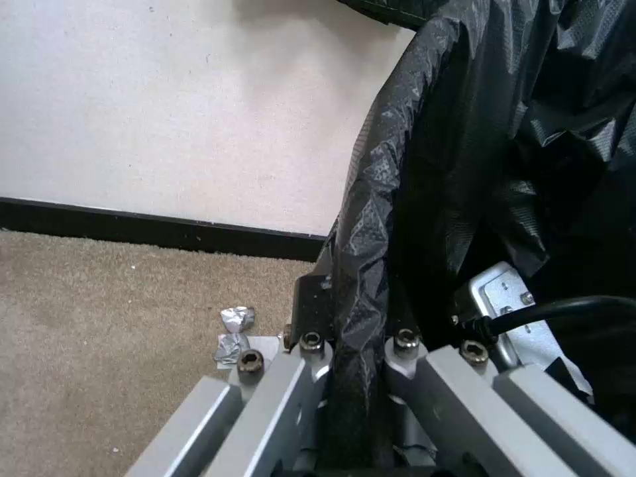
more distant: pixel (230,20) or pixel (173,265): pixel (173,265)
point-to-point distance pixel (230,20)–pixel (173,265): 355 millimetres
range to pixel (165,336): 537 millimetres
d(pixel (39,138), pixel (74,420)): 341 millimetres
